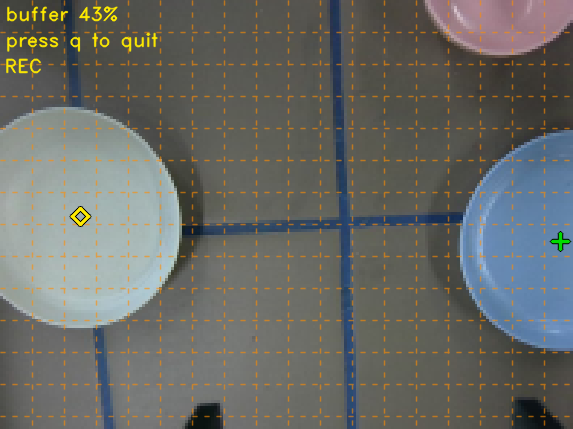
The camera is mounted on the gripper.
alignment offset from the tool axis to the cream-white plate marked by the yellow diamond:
10 in left, then 2 in up
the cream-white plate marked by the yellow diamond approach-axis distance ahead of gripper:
12 in
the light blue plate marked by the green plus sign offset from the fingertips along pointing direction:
12 in
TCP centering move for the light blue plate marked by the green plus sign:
8 in right, then 1 in up
